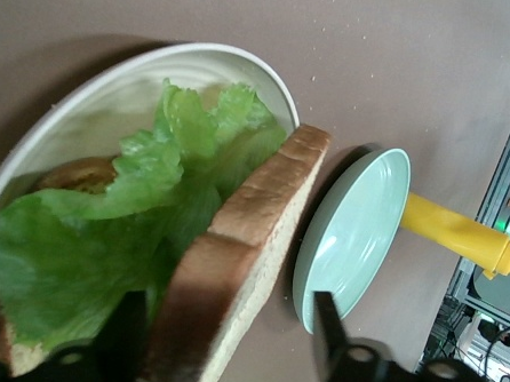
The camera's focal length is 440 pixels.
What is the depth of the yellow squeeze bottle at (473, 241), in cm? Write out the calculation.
Actual size ≈ 4.4 cm
Edges: (464, 257), (483, 225)
Apparent size = sqrt((483 - 464)^2 + (257 - 225)^2) = 37 px
Depth = focal length * actual size / apparent size = 440 * 4.4 / 37 = 52.3 cm
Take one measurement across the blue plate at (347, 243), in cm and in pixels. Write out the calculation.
Actual size ≈ 19.2 cm
Edges: (304, 326), (393, 148)
Apparent size = sqrt((393 - 304)^2 + (326 - 148)^2) = 199 px
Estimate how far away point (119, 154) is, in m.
0.193
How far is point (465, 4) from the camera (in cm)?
53.5
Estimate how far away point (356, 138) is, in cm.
41.7
